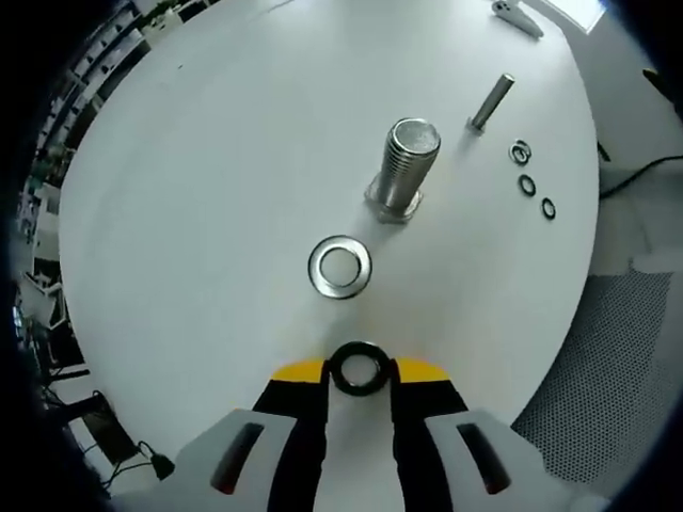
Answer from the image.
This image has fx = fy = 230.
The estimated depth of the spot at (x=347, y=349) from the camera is 5 in.
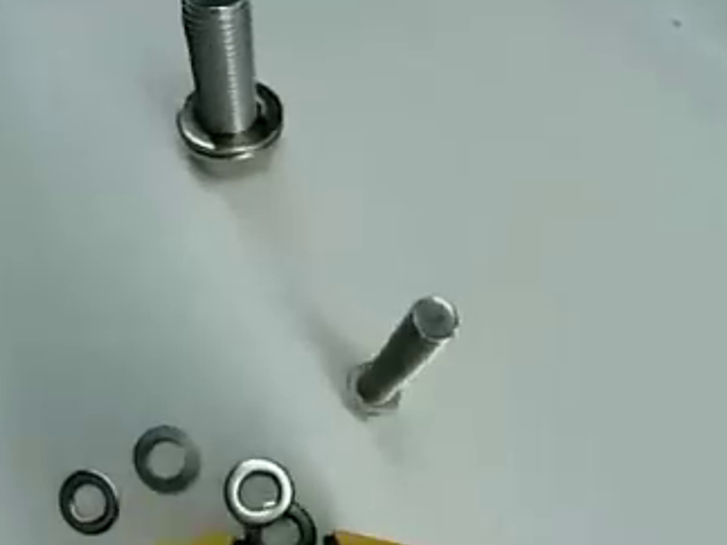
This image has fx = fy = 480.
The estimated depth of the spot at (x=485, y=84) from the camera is 8 in.
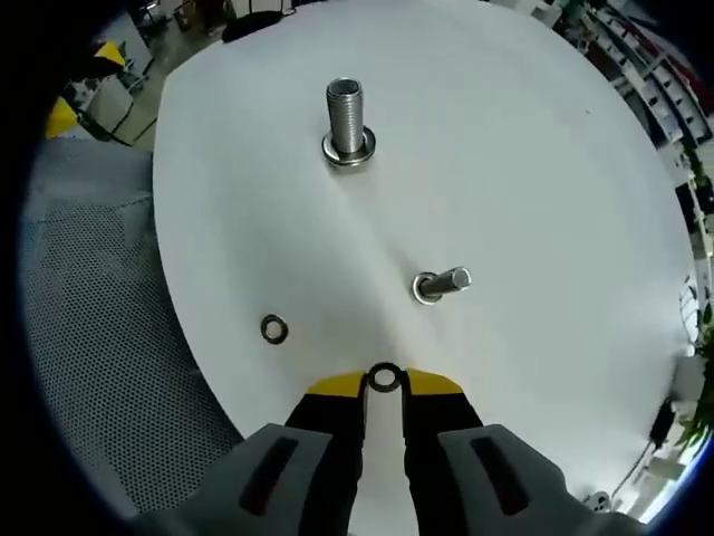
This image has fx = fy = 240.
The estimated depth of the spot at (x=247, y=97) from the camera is 7 in.
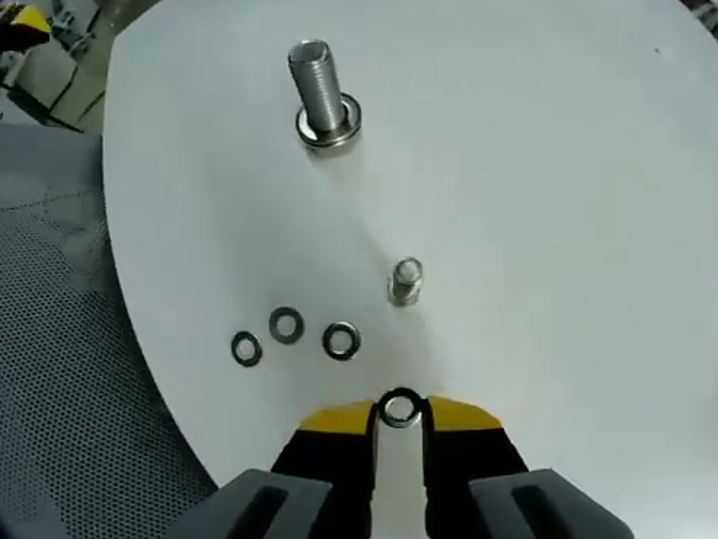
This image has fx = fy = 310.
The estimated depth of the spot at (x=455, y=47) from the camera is 7 in.
